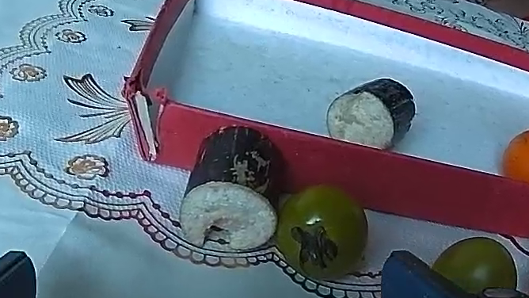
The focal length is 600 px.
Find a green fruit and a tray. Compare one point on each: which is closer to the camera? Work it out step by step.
Green fruit: at (324, 231), depth ≈ 19.1 cm
Tray: at (240, 48), depth ≈ 35.9 cm
Depths: 19.1 < 35.9
Closer to the camera: green fruit
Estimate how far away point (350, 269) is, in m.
0.20
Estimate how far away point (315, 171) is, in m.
0.23
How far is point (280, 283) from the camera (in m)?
0.20
